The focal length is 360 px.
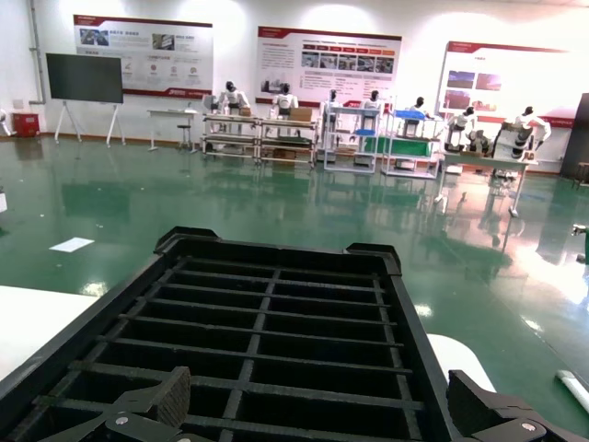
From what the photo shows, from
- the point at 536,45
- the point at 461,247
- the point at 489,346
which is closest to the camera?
the point at 489,346

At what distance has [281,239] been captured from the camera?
293.7cm

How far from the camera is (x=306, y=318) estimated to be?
0.409m

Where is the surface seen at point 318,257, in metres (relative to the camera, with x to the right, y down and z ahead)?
(0.033, 0.050, 0.530)

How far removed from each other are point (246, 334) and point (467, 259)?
2.921m

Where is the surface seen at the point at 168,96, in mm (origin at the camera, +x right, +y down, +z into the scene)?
(-2264, -2257, 6370)

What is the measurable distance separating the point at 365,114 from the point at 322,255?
5580 millimetres

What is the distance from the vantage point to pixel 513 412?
0.109 m

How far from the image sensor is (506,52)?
5.694 meters

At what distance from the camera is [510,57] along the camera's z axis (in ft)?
18.717

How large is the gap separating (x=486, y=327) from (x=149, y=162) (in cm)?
494.9

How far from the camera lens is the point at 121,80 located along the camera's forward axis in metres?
6.017

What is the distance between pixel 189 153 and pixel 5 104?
297.4 cm

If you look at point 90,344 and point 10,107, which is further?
point 10,107

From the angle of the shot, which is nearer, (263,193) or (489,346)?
(489,346)

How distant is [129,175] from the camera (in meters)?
4.602

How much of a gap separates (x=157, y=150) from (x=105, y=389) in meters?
6.567

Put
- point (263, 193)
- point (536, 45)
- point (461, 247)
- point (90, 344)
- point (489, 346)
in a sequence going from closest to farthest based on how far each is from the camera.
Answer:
point (90, 344)
point (489, 346)
point (461, 247)
point (263, 193)
point (536, 45)

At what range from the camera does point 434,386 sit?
288 mm

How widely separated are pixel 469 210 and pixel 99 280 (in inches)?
154.23

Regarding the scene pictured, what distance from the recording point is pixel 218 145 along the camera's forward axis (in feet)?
20.233

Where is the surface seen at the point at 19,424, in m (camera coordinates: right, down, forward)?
(-0.206, 0.149, 0.266)

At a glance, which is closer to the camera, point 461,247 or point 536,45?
point 461,247
